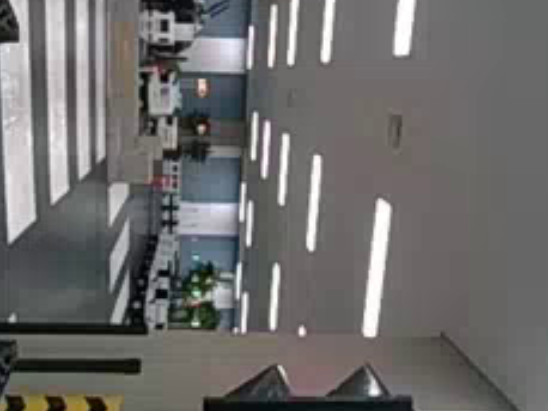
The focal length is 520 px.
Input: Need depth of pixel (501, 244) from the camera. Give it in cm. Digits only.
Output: 283.2
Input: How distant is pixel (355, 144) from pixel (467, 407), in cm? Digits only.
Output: 300.6
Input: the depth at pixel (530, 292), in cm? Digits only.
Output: 260.2
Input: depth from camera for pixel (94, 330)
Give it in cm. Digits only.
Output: 265.7
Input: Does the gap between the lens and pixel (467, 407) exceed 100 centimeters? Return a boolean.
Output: true
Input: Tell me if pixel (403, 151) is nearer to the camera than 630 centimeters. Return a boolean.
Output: true
